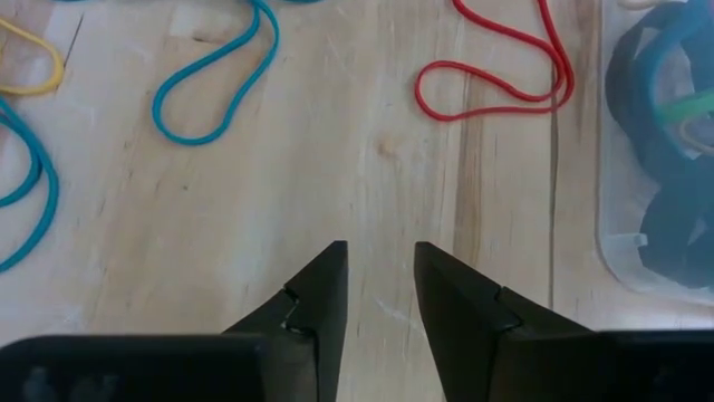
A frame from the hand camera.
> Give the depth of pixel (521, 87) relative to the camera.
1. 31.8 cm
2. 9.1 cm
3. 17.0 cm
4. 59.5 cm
3. 17.0 cm
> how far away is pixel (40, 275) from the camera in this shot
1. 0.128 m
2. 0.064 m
1. 0.128 m
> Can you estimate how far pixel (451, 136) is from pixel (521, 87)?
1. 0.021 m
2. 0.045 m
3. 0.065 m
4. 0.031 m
2. 0.045 m
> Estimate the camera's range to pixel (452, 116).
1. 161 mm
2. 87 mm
1. 161 mm
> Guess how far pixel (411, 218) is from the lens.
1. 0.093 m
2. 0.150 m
2. 0.150 m
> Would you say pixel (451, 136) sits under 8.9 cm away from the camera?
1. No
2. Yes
1. No
